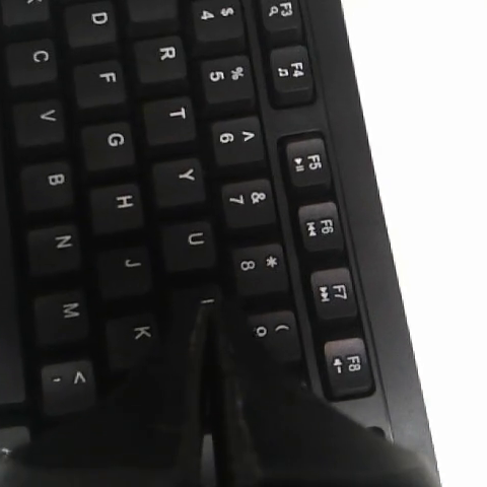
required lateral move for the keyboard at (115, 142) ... left
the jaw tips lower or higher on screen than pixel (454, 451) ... higher
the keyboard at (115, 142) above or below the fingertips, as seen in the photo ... above
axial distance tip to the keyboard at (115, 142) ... 4.8 centimeters
